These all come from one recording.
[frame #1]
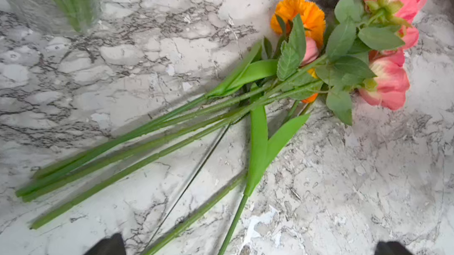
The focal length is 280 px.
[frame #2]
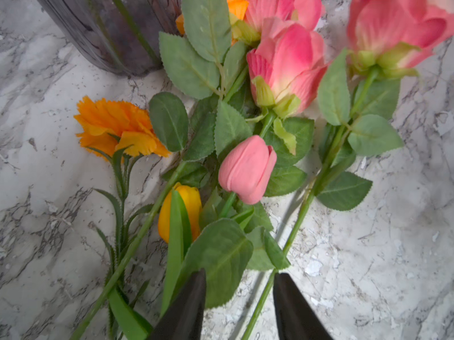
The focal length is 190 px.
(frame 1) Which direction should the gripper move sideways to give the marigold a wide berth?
Left.
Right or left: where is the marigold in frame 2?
Left.
